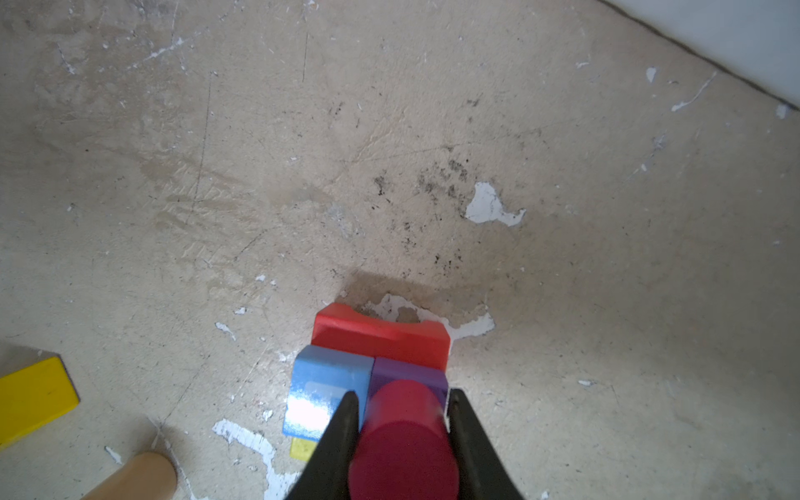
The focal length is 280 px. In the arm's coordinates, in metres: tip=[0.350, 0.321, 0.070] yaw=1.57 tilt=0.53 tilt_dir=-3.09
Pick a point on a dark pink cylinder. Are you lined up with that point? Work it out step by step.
Dark pink cylinder: at (404, 442)
Where the gripper would land: (396, 409)
Error right in the picture ≈ 0.003 m
Error up in the picture ≈ 0.002 m
Picture right, in the arm's axes = (cos(yaw), sin(yaw)) = (cos(1.57), sin(1.57)) = (0.001, 1.000)
Picture up, in the arm's axes = (-sin(yaw), cos(yaw)) = (-1.000, 0.001)
Move = error right × picture right + error up × picture up = 0.003 × (0.001, 1.000) + 0.002 × (-1.000, 0.001) = (-0.002, 0.003) m
New position = tip + move = (0.350, 0.321) + (-0.002, 0.003) = (0.348, 0.324) m
Distance to move = √((-0.002)² + 0.003²) = 0.004 m
Lined up (within 0.02 m)? 0.004 < 0.02, so yes
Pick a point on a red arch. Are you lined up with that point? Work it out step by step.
Red arch: at (380, 336)
Where the gripper would land: (396, 409)
Error right in the picture ≈ -0.008 m
Error up in the picture ≈ 0.017 m
Picture right, in the arm's axes = (cos(yaw), sin(yaw)) = (cos(1.57), sin(1.57)) = (0.001, 1.000)
Picture up, in the arm's axes = (-sin(yaw), cos(yaw)) = (-1.000, 0.001)
Move = error right × picture right + error up × picture up = -0.008 × (0.001, 1.000) + 0.017 × (-1.000, 0.001) = (-0.017, -0.008) m
New position = tip + move = (0.350, 0.321) + (-0.017, -0.008) = (0.333, 0.313) m
Distance to move = √((-0.017)² + (-0.008)²) = 0.019 m
Lined up (within 0.02 m)? 0.019 < 0.02, so yes
